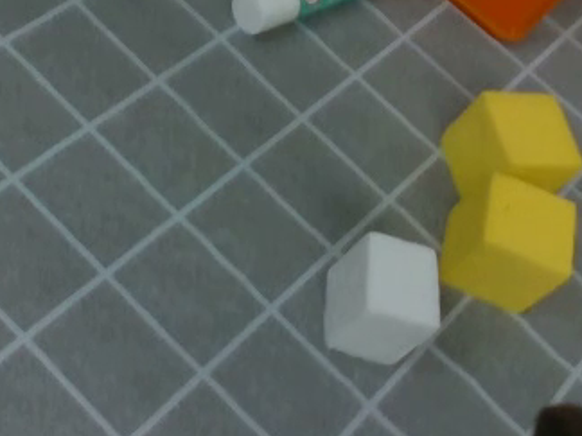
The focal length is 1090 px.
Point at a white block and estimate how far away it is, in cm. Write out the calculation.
Location: (381, 313)
Opposite edges: (327, 298), (439, 298)
Apparent size = 439 - 327 = 112 px
Actual size ≈ 3.9 cm
Depth = focal length × actual size / apparent size = 1090 × 3.9 / 112 = 38.0 cm
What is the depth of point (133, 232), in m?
0.385
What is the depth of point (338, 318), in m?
0.377
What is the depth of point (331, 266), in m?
0.391
